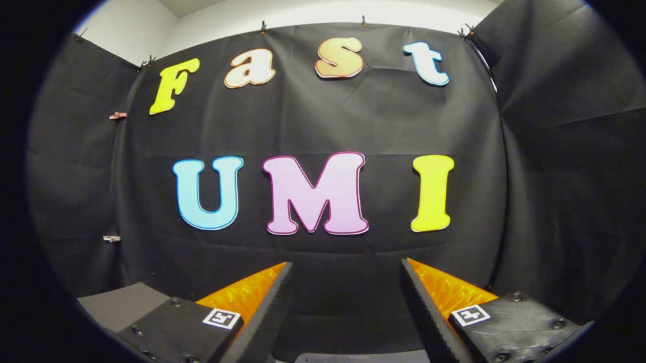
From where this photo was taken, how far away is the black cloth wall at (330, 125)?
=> Around 0.722 m.
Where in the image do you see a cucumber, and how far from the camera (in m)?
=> No cucumber in view.
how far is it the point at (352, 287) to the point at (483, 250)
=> Around 0.519 m.
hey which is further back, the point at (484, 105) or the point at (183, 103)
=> The point at (183, 103).
